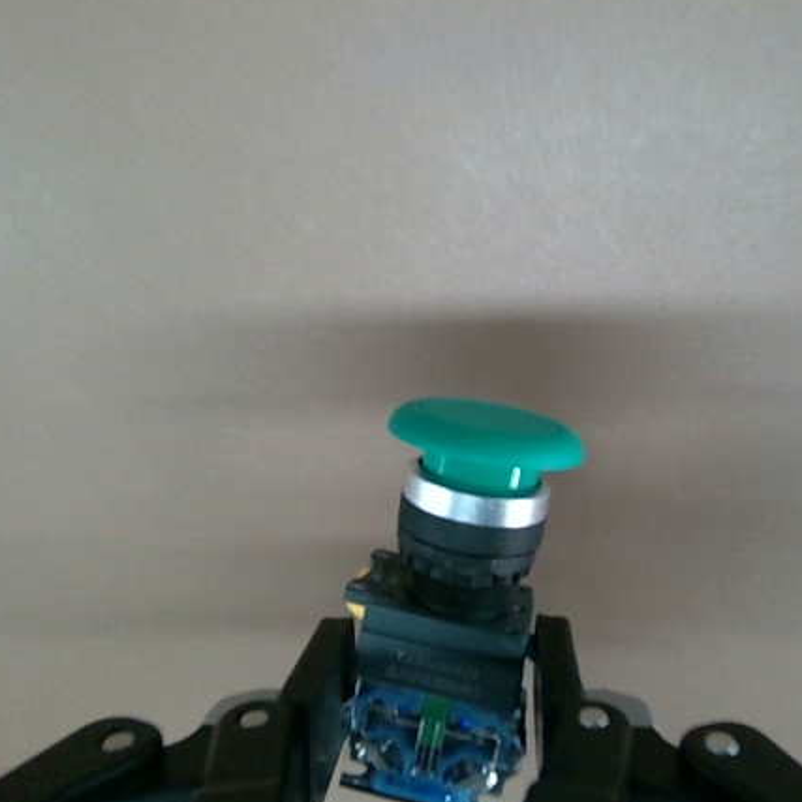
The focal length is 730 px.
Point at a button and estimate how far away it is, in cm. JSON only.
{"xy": [485, 436], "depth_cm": 14.3}
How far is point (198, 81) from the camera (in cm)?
21.9
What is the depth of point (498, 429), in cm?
14.6
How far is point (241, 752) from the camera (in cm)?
10.9
